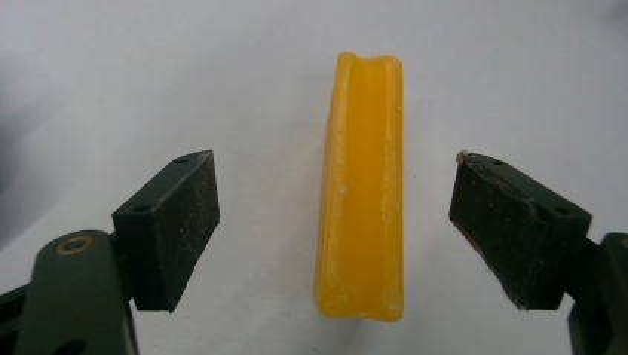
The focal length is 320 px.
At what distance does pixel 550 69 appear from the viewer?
22.1cm

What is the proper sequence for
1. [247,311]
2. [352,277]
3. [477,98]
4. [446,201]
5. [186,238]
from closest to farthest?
[186,238], [352,277], [247,311], [446,201], [477,98]

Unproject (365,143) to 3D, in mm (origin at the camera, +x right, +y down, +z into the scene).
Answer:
(21, -13, 128)

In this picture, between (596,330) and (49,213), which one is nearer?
(596,330)

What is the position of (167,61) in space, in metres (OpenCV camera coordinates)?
(-0.098, -0.077, 0.215)

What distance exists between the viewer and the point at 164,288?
7.5cm

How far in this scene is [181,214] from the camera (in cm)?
8.3

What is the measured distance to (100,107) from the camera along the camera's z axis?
20.4 centimetres

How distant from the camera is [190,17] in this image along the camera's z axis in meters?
0.226

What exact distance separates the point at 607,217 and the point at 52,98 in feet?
1.157

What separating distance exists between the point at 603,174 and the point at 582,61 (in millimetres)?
83

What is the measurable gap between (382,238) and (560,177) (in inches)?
6.07

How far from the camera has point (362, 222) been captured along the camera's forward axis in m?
0.118

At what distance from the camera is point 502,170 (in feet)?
0.296

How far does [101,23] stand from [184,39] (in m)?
0.060

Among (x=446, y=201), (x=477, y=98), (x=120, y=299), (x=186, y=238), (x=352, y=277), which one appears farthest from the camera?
(x=477, y=98)

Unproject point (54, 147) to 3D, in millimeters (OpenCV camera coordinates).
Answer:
(-159, -18, 196)

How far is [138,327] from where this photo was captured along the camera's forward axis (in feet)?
0.550

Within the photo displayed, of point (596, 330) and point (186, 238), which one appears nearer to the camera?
point (596, 330)

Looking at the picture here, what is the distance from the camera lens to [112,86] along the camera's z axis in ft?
0.684

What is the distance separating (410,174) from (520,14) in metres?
0.154

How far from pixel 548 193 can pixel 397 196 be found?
0.051 m

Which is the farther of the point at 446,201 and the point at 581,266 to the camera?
the point at 446,201
